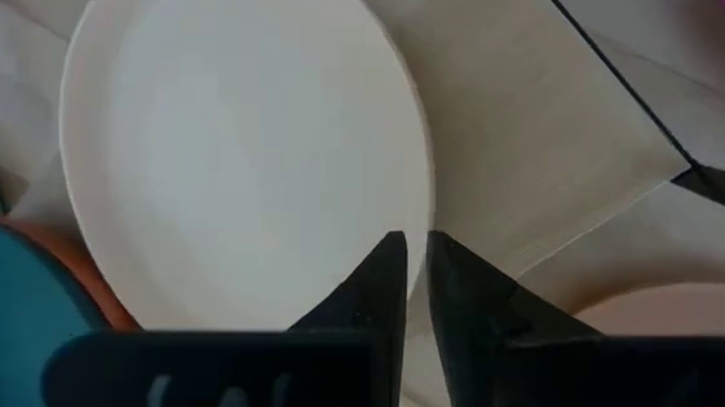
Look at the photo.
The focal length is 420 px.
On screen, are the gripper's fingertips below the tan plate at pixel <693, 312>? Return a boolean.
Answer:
False.
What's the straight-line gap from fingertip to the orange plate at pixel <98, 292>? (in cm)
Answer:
approx 18.2 cm
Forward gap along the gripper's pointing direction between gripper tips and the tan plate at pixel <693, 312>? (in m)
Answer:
The tan plate at pixel <693, 312>: 0.061 m.
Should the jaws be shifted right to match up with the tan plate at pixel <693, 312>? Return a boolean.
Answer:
true
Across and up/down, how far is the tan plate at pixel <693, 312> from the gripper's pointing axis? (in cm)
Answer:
The gripper should go 13.0 cm to the right and 6.6 cm down.
